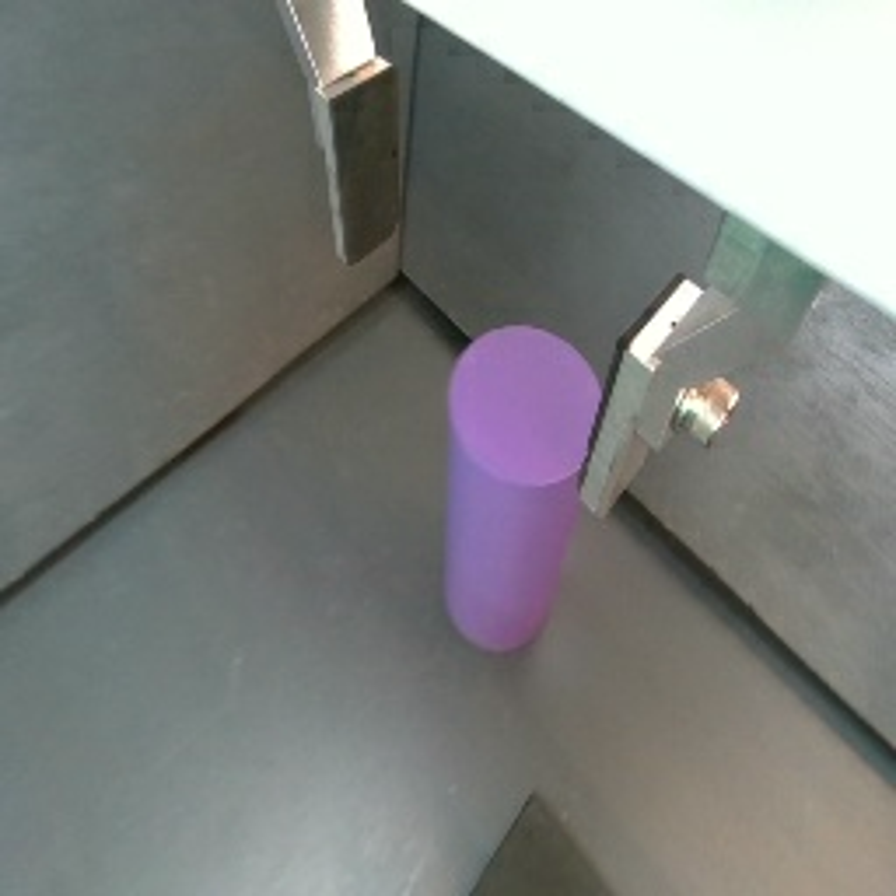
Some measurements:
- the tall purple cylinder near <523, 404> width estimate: 4.1 cm
